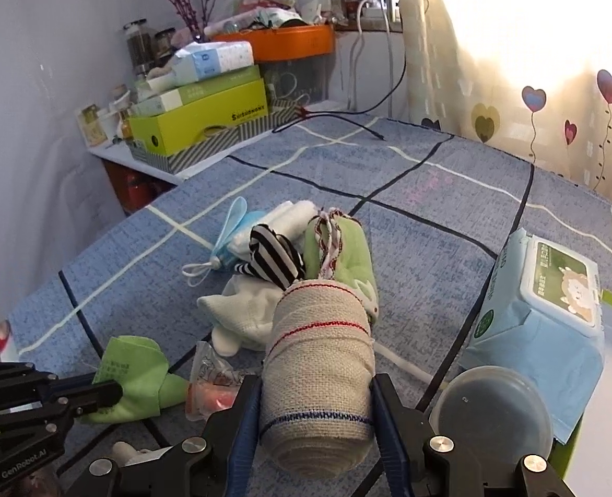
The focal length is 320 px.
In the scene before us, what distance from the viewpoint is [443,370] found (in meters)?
0.202

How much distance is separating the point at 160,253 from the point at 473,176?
0.428 m

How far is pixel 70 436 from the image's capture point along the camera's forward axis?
174 millimetres

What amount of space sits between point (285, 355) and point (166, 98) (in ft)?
1.837

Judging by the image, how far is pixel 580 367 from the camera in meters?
0.129

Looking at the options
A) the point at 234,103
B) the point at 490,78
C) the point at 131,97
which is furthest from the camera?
the point at 131,97

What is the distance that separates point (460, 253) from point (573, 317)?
15.2 centimetres

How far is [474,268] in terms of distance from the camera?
0.893ft

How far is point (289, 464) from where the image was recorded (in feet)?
0.301

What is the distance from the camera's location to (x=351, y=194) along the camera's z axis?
0.384 metres

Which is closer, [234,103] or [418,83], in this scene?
[418,83]

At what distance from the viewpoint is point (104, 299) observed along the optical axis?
0.965 feet

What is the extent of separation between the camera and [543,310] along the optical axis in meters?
0.149

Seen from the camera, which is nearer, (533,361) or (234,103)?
(533,361)

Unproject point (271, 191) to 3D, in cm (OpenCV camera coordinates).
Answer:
(-4.4, -7.3, 40.8)

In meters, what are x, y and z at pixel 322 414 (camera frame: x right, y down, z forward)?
(0.005, 0.050, 0.089)

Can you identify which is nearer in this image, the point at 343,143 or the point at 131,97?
the point at 343,143

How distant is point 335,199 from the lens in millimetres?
380

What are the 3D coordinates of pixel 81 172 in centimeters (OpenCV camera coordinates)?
(-77.6, -30.1, 90.2)

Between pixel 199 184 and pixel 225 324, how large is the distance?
0.995 feet

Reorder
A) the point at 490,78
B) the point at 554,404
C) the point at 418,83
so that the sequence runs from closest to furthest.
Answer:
the point at 554,404
the point at 490,78
the point at 418,83

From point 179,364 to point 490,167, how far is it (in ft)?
1.627

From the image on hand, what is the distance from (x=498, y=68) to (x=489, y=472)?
0.613 meters
